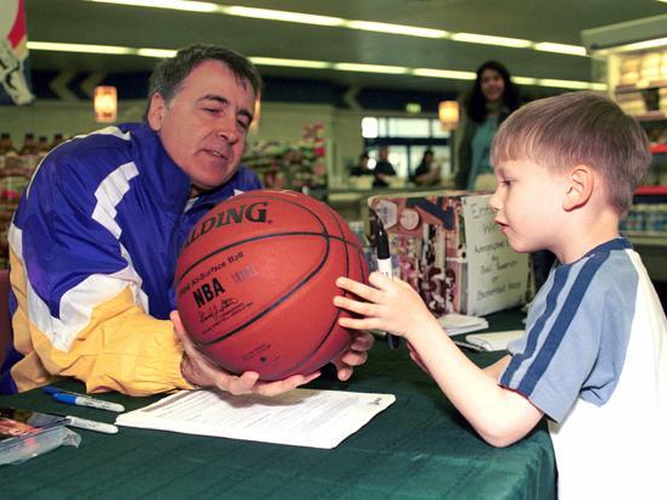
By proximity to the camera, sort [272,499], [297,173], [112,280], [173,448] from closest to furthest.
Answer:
[272,499] < [173,448] < [112,280] < [297,173]

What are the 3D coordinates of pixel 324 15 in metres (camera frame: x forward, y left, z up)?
(9.39, 0.12, 3.10)

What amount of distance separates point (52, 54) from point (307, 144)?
5.59 meters

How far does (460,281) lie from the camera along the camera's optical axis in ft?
6.60

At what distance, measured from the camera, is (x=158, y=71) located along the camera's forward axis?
1.90m

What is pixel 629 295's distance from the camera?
3.56ft

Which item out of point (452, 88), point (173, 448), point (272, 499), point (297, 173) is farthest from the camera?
point (452, 88)

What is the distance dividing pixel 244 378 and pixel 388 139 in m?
19.0

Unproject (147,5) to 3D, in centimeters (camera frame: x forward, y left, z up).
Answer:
(865, 225, 296)

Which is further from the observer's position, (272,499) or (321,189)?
(321,189)

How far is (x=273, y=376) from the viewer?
3.75 feet

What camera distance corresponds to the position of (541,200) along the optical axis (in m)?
1.16

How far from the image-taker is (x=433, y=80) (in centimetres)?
1667

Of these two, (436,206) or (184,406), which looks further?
(436,206)

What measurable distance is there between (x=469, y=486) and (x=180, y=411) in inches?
21.1

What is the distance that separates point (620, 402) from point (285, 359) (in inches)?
20.3

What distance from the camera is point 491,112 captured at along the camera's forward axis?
16.3ft

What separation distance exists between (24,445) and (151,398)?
332 millimetres

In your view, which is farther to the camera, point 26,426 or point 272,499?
point 26,426

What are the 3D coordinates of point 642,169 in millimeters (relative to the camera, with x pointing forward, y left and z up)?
(1196, -522, 136)

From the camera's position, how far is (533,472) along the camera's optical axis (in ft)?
3.26

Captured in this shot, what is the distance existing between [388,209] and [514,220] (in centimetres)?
100

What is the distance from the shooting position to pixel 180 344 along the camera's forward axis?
137 cm
